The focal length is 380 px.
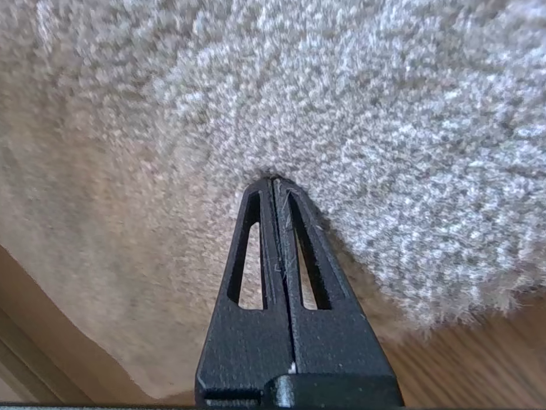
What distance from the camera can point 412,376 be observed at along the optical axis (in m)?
0.144

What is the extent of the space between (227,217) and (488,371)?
0.105 meters

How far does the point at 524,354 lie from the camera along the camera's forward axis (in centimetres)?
11.2

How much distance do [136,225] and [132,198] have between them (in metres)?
0.020

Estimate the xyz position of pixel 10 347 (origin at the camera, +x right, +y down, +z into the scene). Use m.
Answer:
(-0.463, 0.251, 0.629)

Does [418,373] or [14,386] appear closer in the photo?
[418,373]

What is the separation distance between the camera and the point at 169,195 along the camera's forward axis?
0.175 meters

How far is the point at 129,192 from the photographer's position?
0.190 metres

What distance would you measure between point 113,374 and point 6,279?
0.206 m

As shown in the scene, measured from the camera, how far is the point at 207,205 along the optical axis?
166 millimetres

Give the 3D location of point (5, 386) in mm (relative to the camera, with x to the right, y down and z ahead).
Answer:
(-459, 310, 609)

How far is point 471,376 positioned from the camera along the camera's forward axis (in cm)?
12.7

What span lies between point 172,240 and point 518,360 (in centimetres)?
14.8

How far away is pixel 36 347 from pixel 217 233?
0.666 metres

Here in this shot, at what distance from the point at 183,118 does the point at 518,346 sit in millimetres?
131

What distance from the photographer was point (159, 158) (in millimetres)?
163

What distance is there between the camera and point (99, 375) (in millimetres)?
499

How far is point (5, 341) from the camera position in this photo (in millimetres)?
630

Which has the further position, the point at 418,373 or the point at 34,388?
the point at 34,388

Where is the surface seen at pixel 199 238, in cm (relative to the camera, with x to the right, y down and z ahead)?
(-3.5, 1.6, 17.9)
